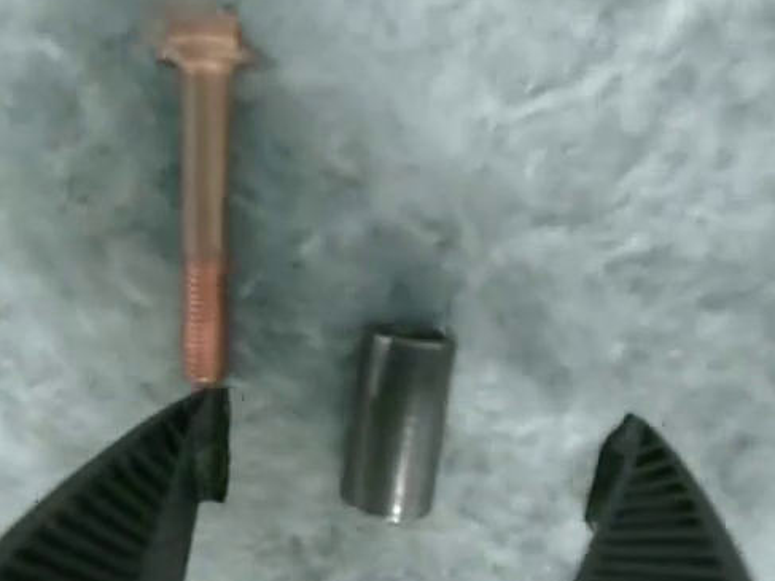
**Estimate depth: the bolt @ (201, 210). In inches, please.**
Close to 5.4 in.

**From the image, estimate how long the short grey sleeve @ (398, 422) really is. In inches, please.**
1.3 in.

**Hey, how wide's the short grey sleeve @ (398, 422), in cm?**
1.7 cm

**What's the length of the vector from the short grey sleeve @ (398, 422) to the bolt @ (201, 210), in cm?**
About 5.4 cm, straight-line.

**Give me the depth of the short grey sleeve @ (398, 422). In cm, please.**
The short grey sleeve @ (398, 422) sits about 12.7 cm away.

